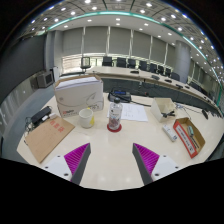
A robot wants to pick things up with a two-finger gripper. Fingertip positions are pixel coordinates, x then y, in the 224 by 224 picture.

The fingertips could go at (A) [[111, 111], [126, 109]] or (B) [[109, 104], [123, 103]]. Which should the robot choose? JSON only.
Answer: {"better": "B", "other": "misses"}

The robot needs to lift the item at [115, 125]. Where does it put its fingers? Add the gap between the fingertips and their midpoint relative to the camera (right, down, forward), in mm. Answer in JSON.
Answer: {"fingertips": [[108, 105], [124, 103]], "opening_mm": 83, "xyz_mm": [21, -36, 433]}

